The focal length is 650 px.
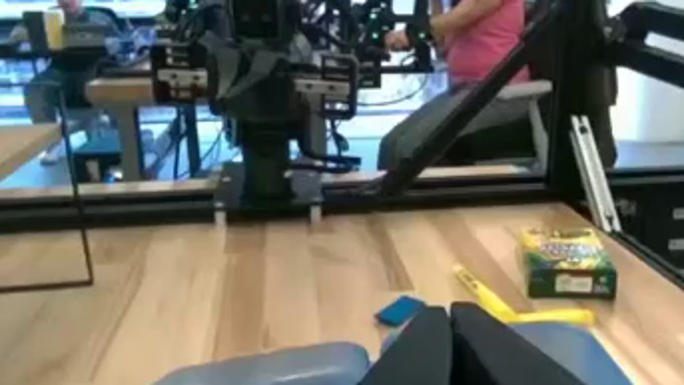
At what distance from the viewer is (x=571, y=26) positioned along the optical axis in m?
0.73

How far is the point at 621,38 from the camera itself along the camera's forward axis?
2.521 feet

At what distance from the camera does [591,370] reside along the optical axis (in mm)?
392

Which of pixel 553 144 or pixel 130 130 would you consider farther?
pixel 130 130

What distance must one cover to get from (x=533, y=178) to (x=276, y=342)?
0.46m

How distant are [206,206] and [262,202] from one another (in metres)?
0.06

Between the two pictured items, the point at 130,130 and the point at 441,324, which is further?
the point at 130,130

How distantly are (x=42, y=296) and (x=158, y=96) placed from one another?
203 millimetres

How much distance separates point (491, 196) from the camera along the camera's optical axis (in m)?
0.79

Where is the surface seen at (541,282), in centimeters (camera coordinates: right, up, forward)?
(17.1, -7.7, 54.0)

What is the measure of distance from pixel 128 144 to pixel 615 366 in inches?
74.61

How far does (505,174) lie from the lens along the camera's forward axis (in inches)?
33.17

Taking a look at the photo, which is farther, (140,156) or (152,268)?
(140,156)

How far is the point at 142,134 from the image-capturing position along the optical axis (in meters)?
2.22

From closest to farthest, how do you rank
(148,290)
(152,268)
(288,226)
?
(148,290) → (152,268) → (288,226)

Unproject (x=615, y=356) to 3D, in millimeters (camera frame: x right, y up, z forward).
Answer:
(198, -118, 450)

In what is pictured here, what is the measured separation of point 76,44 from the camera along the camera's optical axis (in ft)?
12.07

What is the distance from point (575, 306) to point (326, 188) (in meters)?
0.36

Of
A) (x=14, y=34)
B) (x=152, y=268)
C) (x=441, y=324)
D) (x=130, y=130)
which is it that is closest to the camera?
(x=441, y=324)

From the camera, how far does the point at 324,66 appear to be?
59.4 cm

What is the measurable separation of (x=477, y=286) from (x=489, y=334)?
0.49 metres

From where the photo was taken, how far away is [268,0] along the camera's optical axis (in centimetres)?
57.2

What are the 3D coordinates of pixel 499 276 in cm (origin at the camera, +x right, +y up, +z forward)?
(14.6, -7.8, 58.7)
